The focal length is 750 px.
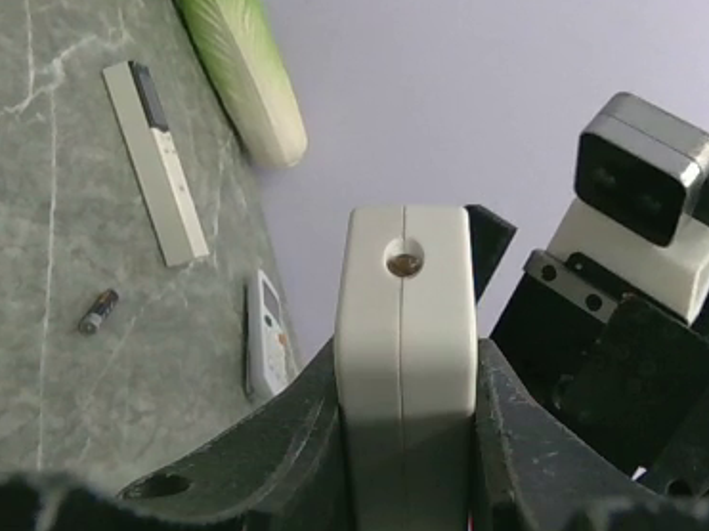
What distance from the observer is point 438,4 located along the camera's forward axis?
88.7 centimetres

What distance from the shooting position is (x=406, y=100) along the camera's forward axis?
88.1 cm

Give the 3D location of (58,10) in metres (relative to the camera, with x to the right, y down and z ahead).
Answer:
(-0.199, -0.173, 0.534)

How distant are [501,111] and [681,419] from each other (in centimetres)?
65.9

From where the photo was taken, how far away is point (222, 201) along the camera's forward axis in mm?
740

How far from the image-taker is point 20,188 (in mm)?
430

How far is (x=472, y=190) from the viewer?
0.85 meters

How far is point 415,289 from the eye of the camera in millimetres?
106

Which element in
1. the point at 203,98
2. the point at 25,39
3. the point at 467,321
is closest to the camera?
the point at 467,321

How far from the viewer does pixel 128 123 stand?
0.57m

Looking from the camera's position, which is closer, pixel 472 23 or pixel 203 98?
pixel 203 98

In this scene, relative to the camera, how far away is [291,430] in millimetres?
97

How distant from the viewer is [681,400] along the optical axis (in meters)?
0.24

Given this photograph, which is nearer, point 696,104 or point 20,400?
point 20,400

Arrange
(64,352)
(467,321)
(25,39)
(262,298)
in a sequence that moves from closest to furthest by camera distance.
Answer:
(467,321) < (64,352) < (25,39) < (262,298)

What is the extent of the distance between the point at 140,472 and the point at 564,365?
28.2 cm

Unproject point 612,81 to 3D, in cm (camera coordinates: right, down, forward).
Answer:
(29.8, -21.4, 83.3)

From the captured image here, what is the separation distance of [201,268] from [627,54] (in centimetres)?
54.2

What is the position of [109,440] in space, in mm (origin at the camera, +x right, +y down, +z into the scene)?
(-135, 98, 437)

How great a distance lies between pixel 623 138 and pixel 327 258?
25.64 inches

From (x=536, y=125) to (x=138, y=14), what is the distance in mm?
434

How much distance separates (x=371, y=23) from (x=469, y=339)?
85.7 cm

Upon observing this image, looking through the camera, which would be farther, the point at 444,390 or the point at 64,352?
the point at 64,352
